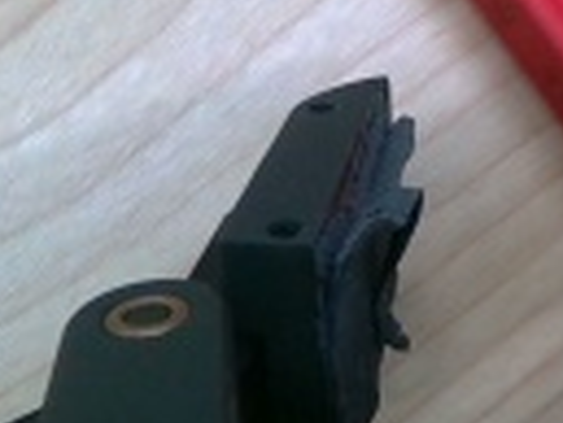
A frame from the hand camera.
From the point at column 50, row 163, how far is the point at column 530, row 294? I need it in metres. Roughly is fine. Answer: 0.06m.
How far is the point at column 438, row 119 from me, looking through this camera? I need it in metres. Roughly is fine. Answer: 0.12m.
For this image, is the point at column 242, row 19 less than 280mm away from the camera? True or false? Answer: True.
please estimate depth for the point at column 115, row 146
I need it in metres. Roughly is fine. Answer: 0.11m.
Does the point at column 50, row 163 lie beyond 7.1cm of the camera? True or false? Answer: True.
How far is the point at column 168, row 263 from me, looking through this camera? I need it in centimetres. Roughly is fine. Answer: 11cm.
